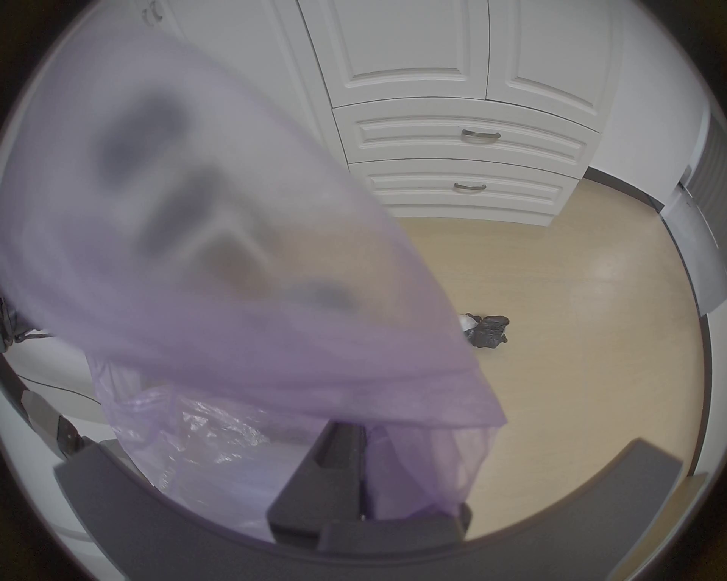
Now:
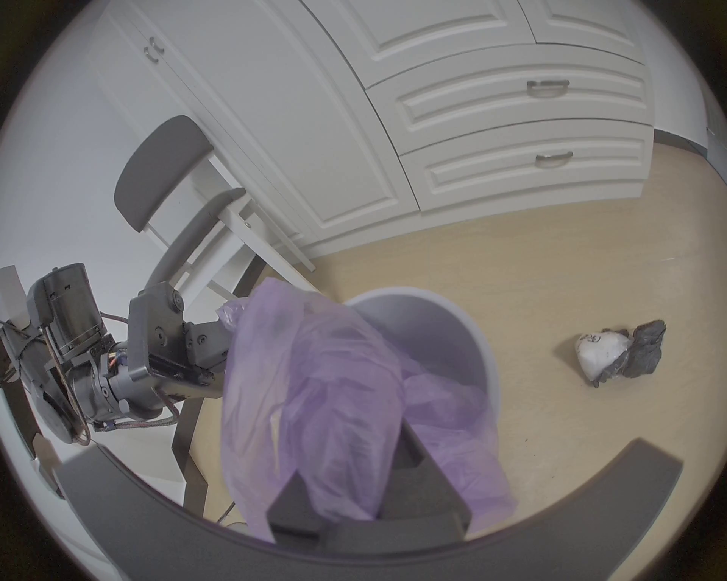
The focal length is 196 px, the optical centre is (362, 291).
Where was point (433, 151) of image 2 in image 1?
[375, 165]
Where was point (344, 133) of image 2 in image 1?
[308, 137]
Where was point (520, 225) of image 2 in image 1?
[432, 229]
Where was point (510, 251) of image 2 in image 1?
[417, 248]
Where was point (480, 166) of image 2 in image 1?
[409, 183]
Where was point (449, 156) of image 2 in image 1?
[386, 171]
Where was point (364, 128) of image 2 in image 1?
[326, 137]
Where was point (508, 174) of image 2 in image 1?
[429, 192]
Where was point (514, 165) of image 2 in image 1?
[435, 187]
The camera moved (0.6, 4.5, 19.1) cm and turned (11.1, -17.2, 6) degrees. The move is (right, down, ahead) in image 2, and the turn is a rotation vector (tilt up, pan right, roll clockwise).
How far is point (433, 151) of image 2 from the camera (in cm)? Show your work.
In image 1: (375, 165)
Lens distortion: too large to triangulate
Depth by eye ≈ 40.6 cm
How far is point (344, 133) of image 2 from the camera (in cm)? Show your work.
In image 1: (308, 137)
Lens distortion: too large to triangulate
Depth by eye ≈ 40.9 cm
